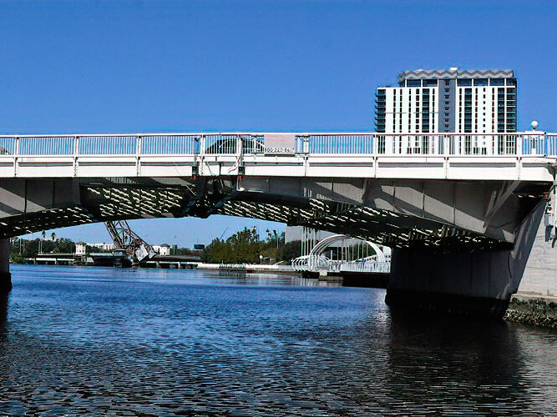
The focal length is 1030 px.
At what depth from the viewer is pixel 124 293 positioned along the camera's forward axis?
68597 mm

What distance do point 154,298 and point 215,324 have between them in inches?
976

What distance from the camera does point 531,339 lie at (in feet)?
101

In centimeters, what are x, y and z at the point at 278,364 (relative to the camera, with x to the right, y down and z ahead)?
(0, 367, 2412)

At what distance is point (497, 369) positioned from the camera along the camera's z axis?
927 inches

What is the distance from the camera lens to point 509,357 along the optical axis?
84.9ft

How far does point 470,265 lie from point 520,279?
6270 millimetres

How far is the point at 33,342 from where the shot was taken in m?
28.4

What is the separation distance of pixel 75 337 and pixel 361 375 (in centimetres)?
1133

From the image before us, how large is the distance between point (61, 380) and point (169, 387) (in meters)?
2.28

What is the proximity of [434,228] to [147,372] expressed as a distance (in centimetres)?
1949

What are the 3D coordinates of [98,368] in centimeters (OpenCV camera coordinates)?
(-400, 356, 2277)

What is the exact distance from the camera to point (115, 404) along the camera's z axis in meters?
17.7

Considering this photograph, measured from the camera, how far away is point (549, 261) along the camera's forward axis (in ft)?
115

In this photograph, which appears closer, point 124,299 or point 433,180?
point 433,180

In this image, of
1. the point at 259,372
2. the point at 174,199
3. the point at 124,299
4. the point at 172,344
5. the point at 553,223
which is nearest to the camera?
the point at 259,372

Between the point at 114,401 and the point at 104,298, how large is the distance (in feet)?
140

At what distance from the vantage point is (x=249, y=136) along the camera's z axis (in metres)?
37.8

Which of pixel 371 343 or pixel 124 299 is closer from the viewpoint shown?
pixel 371 343

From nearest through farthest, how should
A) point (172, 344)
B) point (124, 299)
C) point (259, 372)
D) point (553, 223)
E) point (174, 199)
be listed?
point (259, 372) < point (172, 344) < point (553, 223) < point (174, 199) < point (124, 299)

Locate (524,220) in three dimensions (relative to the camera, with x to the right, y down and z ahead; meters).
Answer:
(9.05, 0.45, 38.10)

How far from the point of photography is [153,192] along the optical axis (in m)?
41.1
